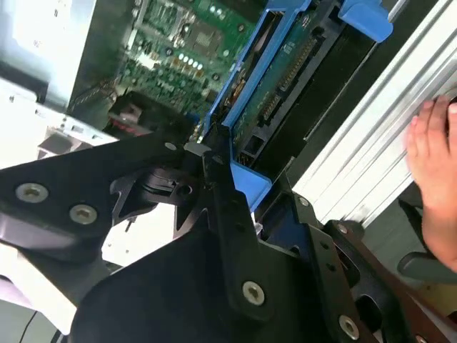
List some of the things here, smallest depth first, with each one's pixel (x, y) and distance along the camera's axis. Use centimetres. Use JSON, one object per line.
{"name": "blue plastic bracket", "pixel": [368, 16], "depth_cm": 10.2}
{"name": "green circuit board", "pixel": [299, 43], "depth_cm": 11.7}
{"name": "blue plastic bracket", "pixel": [255, 186], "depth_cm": 12.4}
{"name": "green circuit board", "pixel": [182, 53], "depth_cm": 40.1}

